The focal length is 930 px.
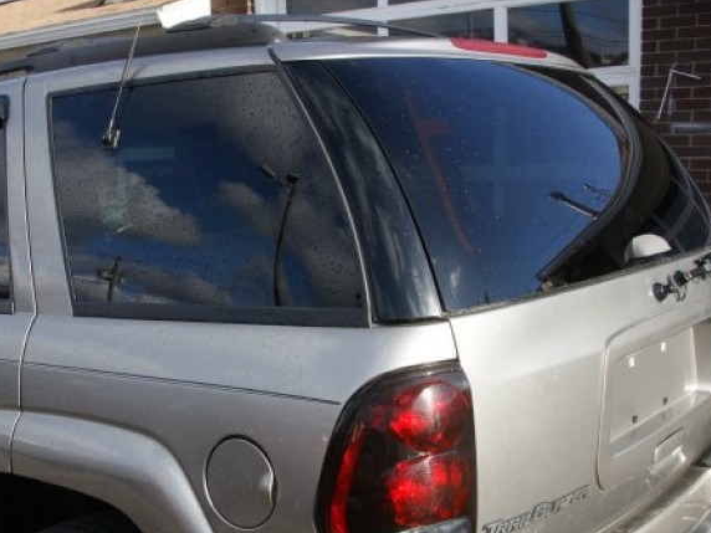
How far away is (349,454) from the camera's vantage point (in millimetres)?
1753

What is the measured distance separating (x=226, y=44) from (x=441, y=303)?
835mm

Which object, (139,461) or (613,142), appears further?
(613,142)

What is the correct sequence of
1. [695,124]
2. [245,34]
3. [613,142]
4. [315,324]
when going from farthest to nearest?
1. [695,124]
2. [613,142]
3. [245,34]
4. [315,324]

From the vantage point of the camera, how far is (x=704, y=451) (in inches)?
108

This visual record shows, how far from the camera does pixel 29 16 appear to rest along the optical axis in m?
10.9

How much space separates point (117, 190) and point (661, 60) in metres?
5.14

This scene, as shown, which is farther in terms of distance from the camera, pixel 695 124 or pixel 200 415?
pixel 695 124

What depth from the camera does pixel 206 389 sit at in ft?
6.26

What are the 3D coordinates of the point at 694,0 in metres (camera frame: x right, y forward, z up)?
(2.14, 6.42, 1.68)

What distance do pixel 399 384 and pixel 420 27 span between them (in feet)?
20.8

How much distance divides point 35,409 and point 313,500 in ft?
2.73

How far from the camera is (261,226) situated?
6.64 ft

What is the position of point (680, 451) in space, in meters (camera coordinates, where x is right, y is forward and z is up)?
(0.86, 2.56, -0.50)

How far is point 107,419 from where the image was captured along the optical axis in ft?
6.73

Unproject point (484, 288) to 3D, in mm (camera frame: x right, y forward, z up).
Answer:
(260, 1953, -48)

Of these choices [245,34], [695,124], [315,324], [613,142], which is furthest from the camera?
[695,124]

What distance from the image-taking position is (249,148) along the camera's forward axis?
2094 mm

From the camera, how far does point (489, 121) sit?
2300mm

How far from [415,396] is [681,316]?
1048 millimetres

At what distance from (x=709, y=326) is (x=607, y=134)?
1.98 feet

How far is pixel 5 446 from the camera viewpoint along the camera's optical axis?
2.22m
